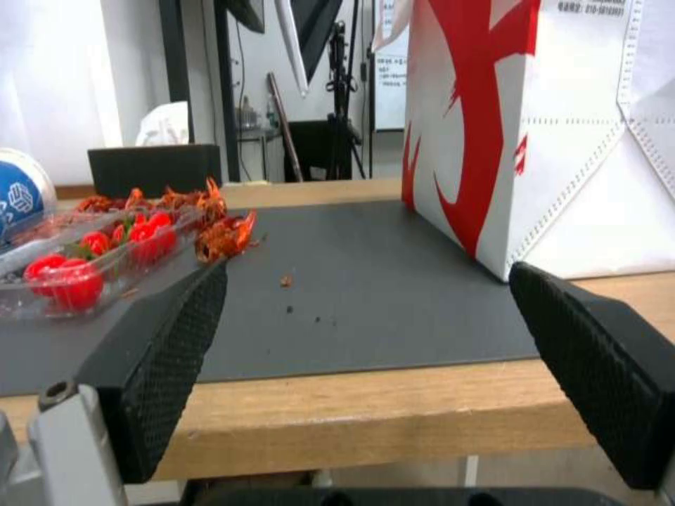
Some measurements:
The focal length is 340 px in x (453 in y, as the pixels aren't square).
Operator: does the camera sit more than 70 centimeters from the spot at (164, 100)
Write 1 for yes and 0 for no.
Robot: 1
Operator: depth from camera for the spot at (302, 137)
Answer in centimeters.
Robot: 272.2 centimeters
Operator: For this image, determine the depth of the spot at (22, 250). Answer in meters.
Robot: 0.326 meters
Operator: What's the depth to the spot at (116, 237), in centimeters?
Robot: 35.0 centimeters
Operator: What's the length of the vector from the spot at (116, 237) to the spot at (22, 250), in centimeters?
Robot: 8.0 centimeters
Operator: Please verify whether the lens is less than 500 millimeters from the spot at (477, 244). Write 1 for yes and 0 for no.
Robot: 1
